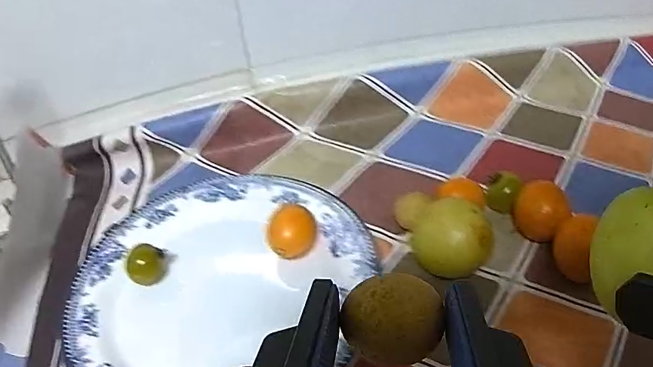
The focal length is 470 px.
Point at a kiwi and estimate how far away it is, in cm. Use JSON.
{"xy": [391, 318], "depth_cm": 11.5}
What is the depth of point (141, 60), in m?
0.376
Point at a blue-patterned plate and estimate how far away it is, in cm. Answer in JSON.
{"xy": [94, 328], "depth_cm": 24.8}
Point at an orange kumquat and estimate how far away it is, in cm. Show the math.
Pixel: (291, 231)
Edges: (272, 213), (310, 251)
Apparent size = sqrt((310 - 272)**2 + (251 - 213)**2) = 54 px
Physical size ~ 3.5 cm
Depth = focal length * physical size / apparent size = 470 * 3.5 / 54 = 30.5 cm
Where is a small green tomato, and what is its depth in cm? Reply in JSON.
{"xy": [145, 265], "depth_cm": 27.7}
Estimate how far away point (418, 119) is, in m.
0.443
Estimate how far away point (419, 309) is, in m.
0.116
